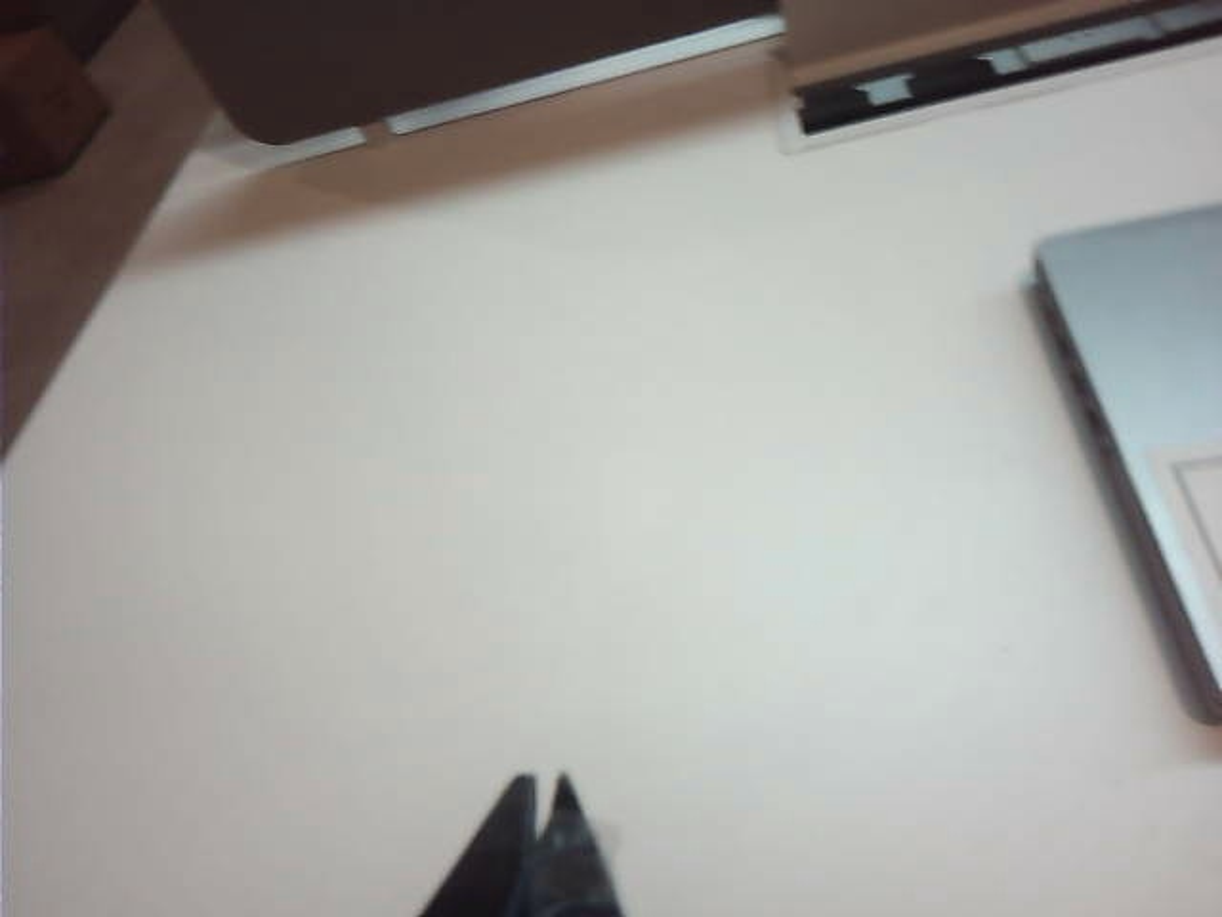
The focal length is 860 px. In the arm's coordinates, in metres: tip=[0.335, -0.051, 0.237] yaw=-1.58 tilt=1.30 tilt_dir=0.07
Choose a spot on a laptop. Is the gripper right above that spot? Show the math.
Laptop: pixel (1131, 295)
Where the gripper would land: below the picture
Offset right in the picture ≈ 0.176 m
Offset up in the picture ≈ 0.266 m
Picture right, in the arm's axes = (cos(yaw), sin(yaw)) = (cos(-1.58), sin(-1.58)) = (-0.009, -1.000)
Picture up, in the arm's axes = (-sin(yaw), cos(yaw)) = (1.000, -0.009)
Move = offset right × picture right + offset up × picture up = 0.176 × (-0.009, -1.000) + 0.266 × (1.000, -0.009) = (0.264, -0.178) m
New position = tip + move = (0.335, -0.051) + (0.264, -0.178) = (0.599, -0.229) m
Length of the move = √(0.264² + (-0.178)²) = 0.318 m
Lined up (within 0.02 m)? 0.318 ≥ 0.02, so no
